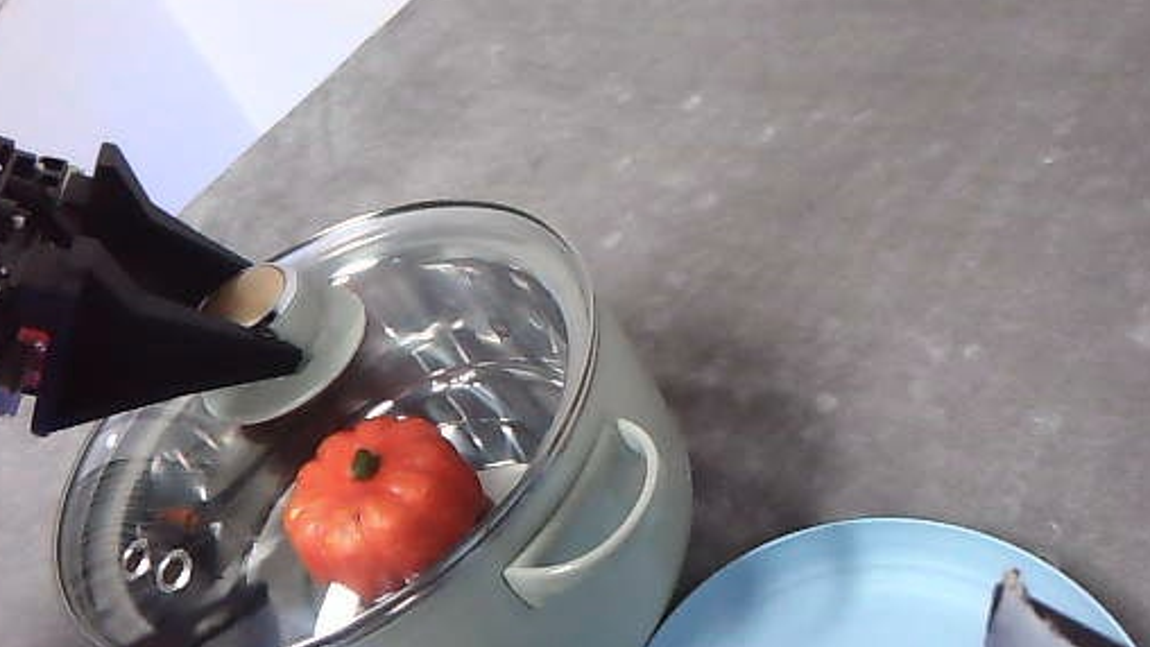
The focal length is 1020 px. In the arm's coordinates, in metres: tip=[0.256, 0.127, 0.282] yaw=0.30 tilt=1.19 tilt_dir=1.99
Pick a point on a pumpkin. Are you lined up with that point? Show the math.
Pumpkin: at (383, 503)
Where the gripper would land if lowered vertically: below the image
Offset right in the image ≈ -0.155 m
Offset up in the image ≈ 0.193 m
Image right, in the arm's axes = (cos(yaw), sin(yaw)) = (cos(0.30), sin(0.30)) = (0.955, 0.296)
Image up, in the arm's axes = (-sin(yaw), cos(yaw)) = (-0.296, 0.955)
Move = offset right × image right + offset up × image up = -0.155 × (0.955, 0.296) + 0.193 × (-0.296, 0.955) = (-0.205, 0.138) m
Target = tip + move = (0.256, 0.127) + (-0.205, 0.138) = (0.051, 0.265) m
Distance to move = √((-0.205)² + 0.138²) = 0.247 m
Lined up (within 0.02 m)? 0.247 ≥ 0.02, so no
